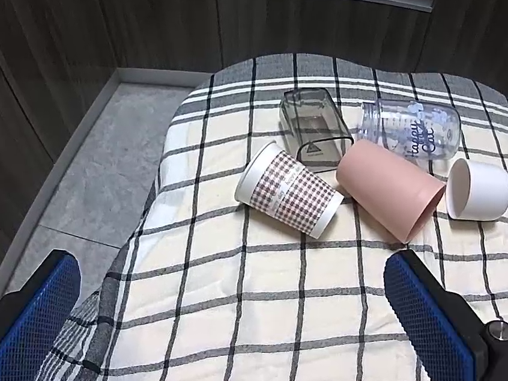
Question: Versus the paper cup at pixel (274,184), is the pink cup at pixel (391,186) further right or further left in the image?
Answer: Right.

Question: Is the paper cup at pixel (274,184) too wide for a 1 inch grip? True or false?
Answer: True.

